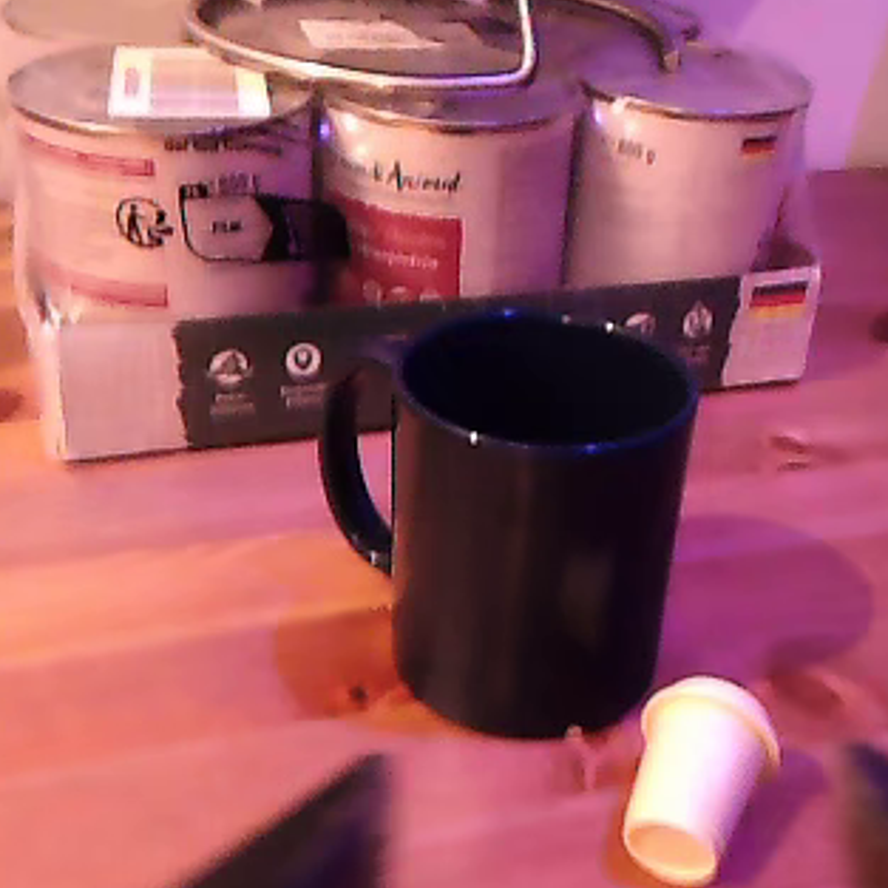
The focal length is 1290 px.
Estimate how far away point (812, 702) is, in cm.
38.3
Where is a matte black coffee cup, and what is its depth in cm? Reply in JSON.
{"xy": [546, 506], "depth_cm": 31.8}
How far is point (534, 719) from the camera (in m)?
0.354
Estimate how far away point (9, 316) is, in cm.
54.7
